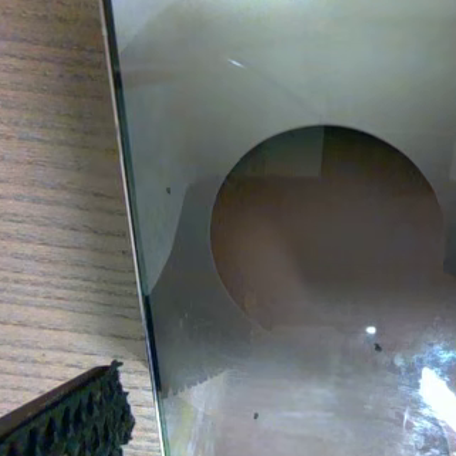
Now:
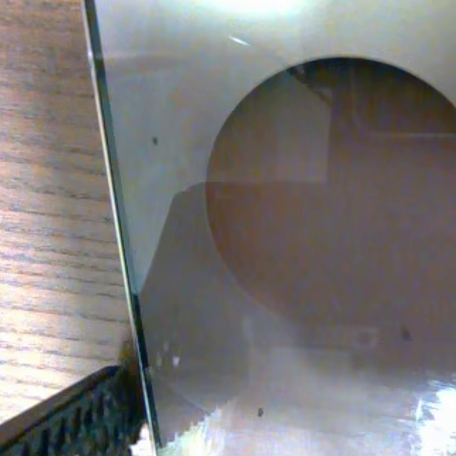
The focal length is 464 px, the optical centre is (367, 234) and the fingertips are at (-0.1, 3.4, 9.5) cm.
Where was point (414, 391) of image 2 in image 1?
[386, 395]
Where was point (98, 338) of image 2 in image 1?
[114, 331]
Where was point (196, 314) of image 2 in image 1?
[201, 311]
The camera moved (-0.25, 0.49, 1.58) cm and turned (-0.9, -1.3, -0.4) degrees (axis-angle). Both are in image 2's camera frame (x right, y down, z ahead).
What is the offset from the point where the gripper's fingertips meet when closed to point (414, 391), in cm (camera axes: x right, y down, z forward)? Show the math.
In image 1: (386, 395)
Lens distortion: small, but the parallax is too slight for a reliable depth
Estimated depth ≈ 9.3 cm
Right of the camera = (x − centre x) × depth ÷ focal length = (414 − 367) × 9.3 ÷ 464 = 0.9 cm
Down from the camera = (y − centre y) × depth ÷ focal length = (391 − 234) × 9.3 ÷ 464 = 3.1 cm
Offset = (right, down, depth) − fingertips = (0.9, 3.1, 9.3) − (-0.1, 3.4, 9.5) = (1.0, -0.3, -0.2) cm
Would the fingertips close on that exact spot? yes
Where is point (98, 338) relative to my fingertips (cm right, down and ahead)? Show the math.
In image 1: (114, 331)
Lens distortion: small
Without the rotation = (114, 331) rotated by (0.9, 1.3, 0.4) degrees = (128, 321)
Disparity in x = 128 − 98 = 30 px
Pixels from centre = 128 − 367 = -239 px
Depth = (focal length × move right − pixels from centre × move ahead) ÷ disparity = (464 × (-0.25) − (-239) × 1.58) ÷ 30 = (-116 − (-377.62)) ÷ 30 = 261.62 ÷ 30 = 8.7 cm
Right of the camera = (x − centre x) × depth ÷ focal length = (98 − 367) × 8.7 ÷ 464 = -5.0 cm
Down from the camera = (y − centre y) × depth ÷ focal length = (338 − 234) × 8.7 ÷ 464 = 1.9 cm
Offset = (right, down, depth) − fingertips = (-5.0, 1.9, 8.7) − (-0.1, 3.4, 9.5) = (-4.9, -1.5, -0.8) cm
Would the fingertips close on that exact spot? no
